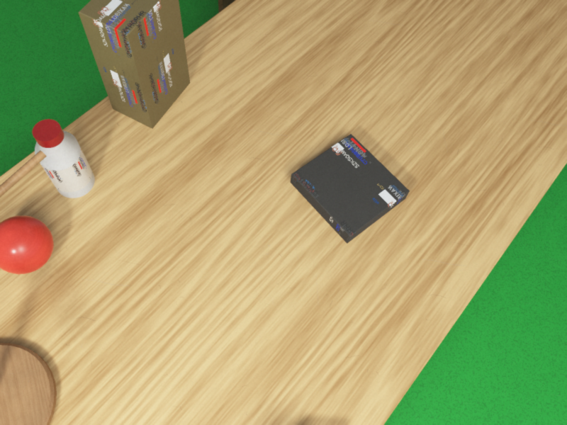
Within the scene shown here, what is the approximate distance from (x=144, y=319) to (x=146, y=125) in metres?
0.271

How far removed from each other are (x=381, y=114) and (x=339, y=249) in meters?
0.225

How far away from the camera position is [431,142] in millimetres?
746

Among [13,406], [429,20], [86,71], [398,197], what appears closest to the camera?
[13,406]

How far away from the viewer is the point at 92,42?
2.046ft

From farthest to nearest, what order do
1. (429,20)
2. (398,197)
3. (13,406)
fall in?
(429,20), (398,197), (13,406)

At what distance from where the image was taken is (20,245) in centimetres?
57.3

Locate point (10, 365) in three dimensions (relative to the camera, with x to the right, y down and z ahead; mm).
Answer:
(-289, 162, 562)

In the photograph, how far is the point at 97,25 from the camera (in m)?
0.589

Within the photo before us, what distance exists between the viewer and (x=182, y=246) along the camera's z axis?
25.61 inches

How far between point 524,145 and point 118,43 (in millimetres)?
559

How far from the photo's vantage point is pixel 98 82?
185.8 cm

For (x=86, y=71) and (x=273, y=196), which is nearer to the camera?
(x=273, y=196)

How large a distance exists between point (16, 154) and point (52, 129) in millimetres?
1276

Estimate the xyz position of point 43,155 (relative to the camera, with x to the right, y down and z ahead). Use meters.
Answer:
(-0.175, -0.042, 0.388)

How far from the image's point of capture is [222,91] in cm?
76.5

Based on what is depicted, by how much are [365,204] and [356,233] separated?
0.039 metres

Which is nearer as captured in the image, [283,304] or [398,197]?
[283,304]

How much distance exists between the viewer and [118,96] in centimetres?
69.9

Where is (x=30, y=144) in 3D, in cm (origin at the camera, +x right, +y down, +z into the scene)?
(-82.1, -22.2, 172.6)

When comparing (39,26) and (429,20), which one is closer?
(429,20)

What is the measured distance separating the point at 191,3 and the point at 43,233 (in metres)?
1.689

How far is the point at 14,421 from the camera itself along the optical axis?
1.762 feet
